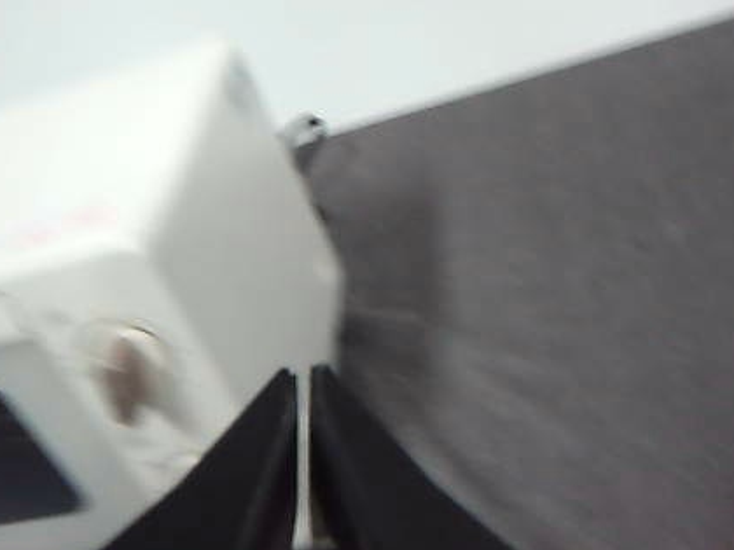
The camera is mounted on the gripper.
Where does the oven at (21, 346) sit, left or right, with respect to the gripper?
To line up with the oven at (21, 346), the gripper must shift left.
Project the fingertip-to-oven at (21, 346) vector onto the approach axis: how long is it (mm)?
The forward distance from the fingertips along the gripper's pointing direction to the oven at (21, 346) is 170 mm.
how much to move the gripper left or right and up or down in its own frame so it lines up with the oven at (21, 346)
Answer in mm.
The in-plane displacement from the gripper axis to the oven at (21, 346) amounts to 112 mm left and 96 mm down.
